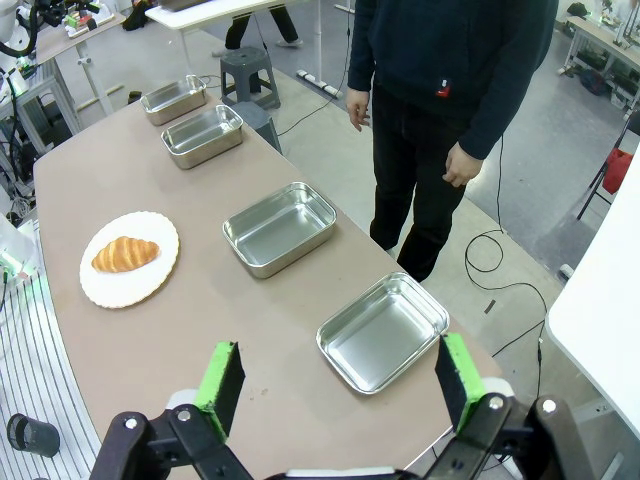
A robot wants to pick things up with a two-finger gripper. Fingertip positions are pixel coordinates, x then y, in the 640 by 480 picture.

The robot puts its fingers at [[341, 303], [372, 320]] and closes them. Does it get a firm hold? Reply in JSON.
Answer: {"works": true}

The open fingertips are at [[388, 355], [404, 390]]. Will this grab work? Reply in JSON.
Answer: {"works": true}

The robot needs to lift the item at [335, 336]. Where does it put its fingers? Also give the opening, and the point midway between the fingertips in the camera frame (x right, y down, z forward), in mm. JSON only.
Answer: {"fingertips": [[360, 288], [380, 316]], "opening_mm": 60, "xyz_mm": [79, 88, 570]}

